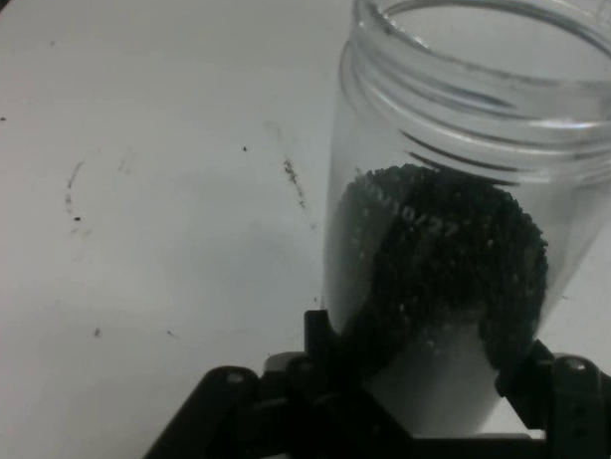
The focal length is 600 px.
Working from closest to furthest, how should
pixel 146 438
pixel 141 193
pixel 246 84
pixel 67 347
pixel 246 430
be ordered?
pixel 246 430, pixel 146 438, pixel 67 347, pixel 141 193, pixel 246 84

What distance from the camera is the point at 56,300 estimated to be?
0.269m

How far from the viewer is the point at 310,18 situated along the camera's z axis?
461 millimetres

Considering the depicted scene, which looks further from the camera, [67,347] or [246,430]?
[67,347]

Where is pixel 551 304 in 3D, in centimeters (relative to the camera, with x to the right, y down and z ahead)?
(12.1, 3.7, 29.7)

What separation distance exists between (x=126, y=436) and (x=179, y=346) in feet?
0.138

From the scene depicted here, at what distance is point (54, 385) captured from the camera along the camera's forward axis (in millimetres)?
241

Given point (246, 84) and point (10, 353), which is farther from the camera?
point (246, 84)

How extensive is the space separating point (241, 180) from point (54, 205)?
0.096 metres

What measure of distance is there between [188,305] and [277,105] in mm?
162

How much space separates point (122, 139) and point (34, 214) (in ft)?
0.228

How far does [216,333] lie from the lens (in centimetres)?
26.5

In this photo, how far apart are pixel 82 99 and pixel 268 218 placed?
147 mm

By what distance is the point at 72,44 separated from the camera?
40.8cm

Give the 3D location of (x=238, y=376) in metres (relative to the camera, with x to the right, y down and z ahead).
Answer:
(-0.015, 0.032, 0.132)

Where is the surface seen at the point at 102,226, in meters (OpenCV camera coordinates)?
(-0.100, -0.001, 0.300)

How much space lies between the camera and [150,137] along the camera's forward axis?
35.0 cm

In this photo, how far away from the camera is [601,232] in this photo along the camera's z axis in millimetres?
332

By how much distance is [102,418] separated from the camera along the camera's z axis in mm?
234

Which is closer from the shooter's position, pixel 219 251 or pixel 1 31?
pixel 219 251

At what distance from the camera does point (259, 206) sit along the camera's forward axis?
0.320m

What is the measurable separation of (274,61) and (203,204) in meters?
0.147

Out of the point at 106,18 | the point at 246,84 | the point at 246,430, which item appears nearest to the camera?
the point at 246,430
